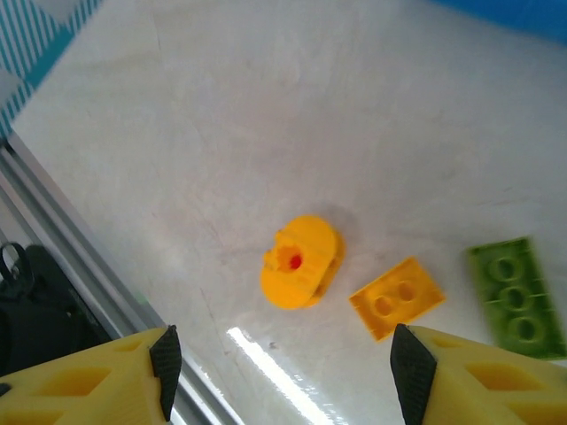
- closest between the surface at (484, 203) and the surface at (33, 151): the surface at (484, 203)
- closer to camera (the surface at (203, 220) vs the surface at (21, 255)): the surface at (203, 220)
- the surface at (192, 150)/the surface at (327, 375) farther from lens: the surface at (192, 150)
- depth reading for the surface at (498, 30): 24 cm
